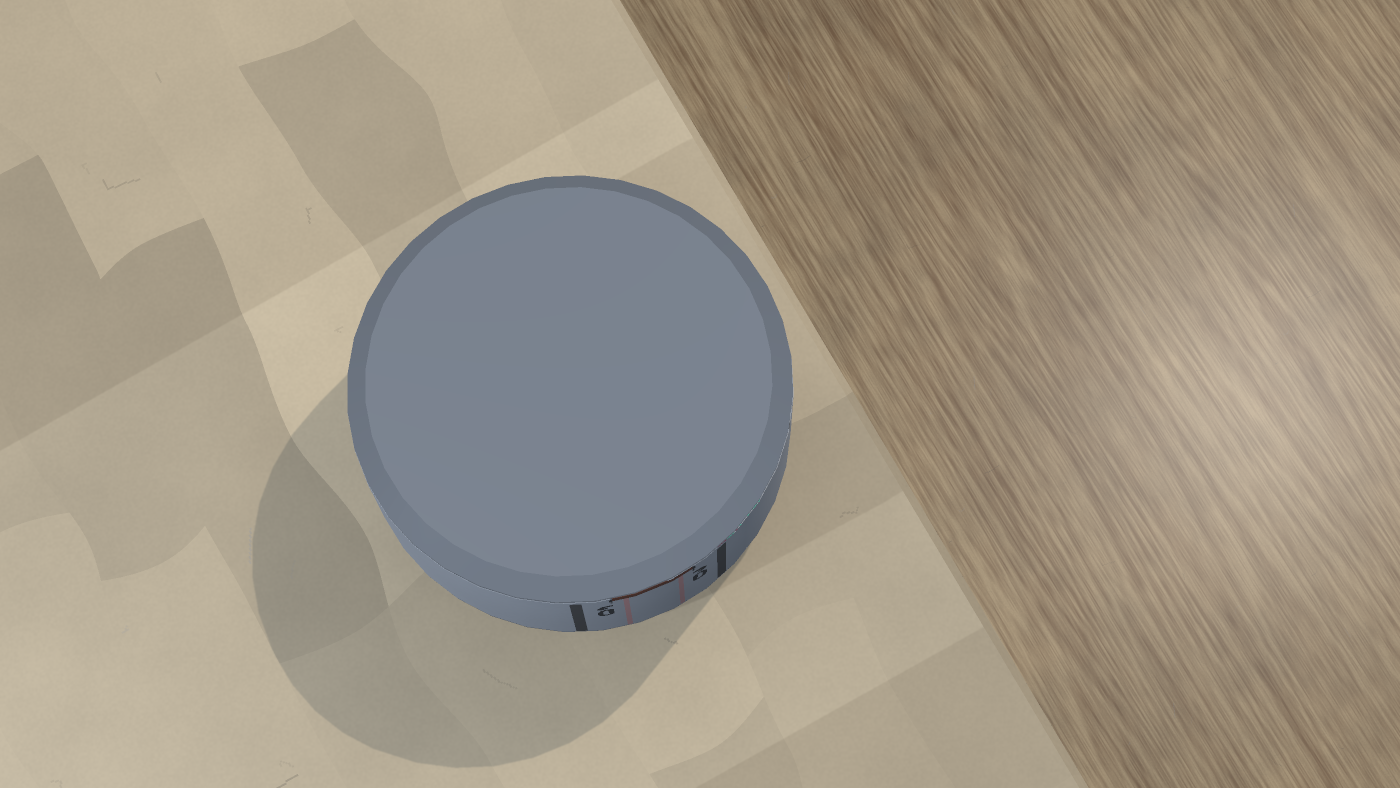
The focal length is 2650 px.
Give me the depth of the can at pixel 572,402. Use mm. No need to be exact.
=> About 499 mm.
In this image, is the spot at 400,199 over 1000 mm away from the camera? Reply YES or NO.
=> NO.
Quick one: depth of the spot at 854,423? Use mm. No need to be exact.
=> About 533 mm.
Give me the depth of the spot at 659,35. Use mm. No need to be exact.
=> About 1469 mm.
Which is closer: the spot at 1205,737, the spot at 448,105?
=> The spot at 448,105.
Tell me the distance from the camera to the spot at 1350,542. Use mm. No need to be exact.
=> About 1381 mm.
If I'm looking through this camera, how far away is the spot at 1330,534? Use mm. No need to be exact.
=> About 1382 mm.
